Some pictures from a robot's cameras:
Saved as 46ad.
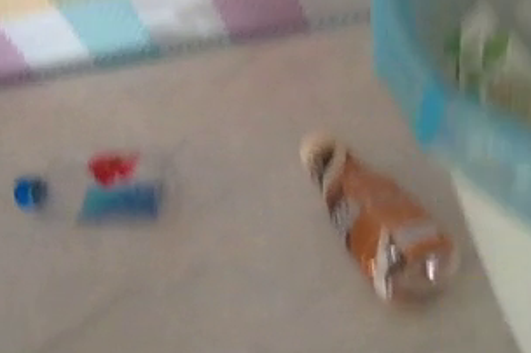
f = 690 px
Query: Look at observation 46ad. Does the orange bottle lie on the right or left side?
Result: Right
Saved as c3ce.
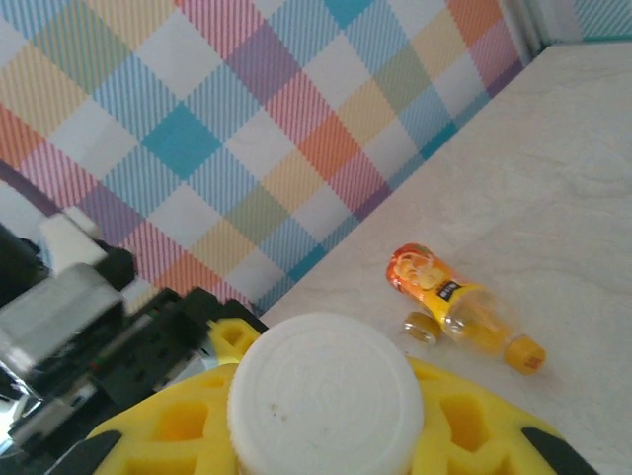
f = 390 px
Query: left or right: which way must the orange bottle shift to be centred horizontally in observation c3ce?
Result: Left
